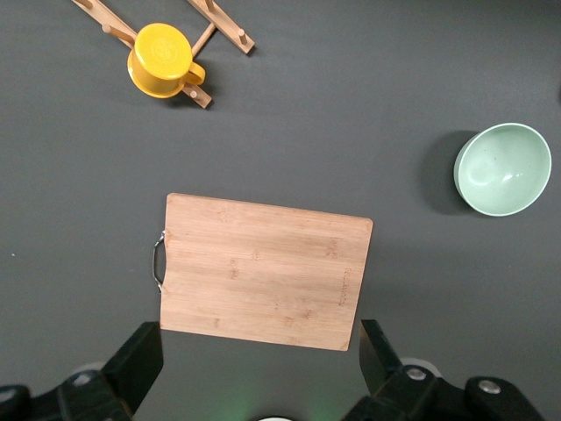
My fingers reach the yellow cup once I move fourteen centimetres to the left, twenty-three centimetres up and twenty-six centimetres forward.
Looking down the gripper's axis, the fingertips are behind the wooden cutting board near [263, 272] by thirty-nine centimetres.
